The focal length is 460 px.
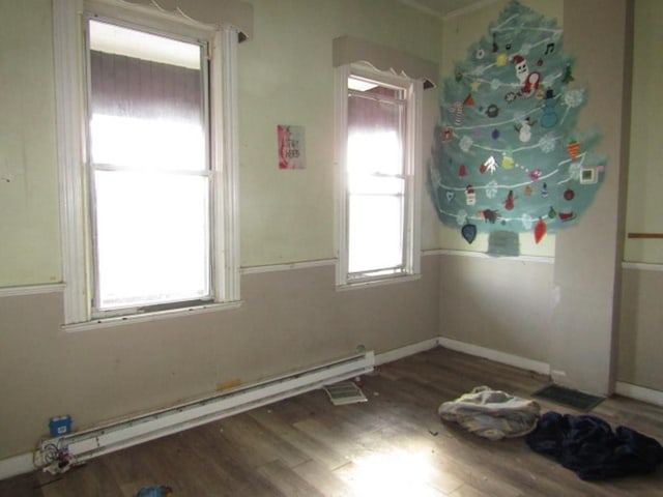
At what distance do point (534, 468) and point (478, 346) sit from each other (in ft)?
5.73

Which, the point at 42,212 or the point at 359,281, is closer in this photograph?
the point at 42,212

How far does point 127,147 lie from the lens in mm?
2561

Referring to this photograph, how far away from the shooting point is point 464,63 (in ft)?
13.1

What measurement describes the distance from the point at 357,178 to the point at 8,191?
2.31m

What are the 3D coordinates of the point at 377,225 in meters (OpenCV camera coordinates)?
(0.39, -0.20, 3.86)

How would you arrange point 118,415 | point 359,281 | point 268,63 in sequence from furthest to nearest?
1. point 359,281
2. point 268,63
3. point 118,415

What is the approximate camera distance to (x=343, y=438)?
2.63m

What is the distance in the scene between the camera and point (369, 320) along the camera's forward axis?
12.3 feet

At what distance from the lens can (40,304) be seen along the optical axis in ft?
7.48

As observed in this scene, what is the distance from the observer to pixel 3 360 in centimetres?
220

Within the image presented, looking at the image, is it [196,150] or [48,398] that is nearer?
[48,398]

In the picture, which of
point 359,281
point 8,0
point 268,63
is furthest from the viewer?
point 359,281

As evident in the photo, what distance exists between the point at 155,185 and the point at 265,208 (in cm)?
70

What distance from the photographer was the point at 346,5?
3406 millimetres

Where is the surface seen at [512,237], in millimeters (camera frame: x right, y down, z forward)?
(1475, -89, 3760)

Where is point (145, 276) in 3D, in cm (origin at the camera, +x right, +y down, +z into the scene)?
(-108, 17, 267)

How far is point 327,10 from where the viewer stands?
130 inches

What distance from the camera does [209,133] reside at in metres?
2.87

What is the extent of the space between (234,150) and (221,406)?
1.57 m

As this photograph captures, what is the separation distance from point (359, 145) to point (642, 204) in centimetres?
202

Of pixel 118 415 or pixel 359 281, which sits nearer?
pixel 118 415

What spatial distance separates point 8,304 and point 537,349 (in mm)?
3536
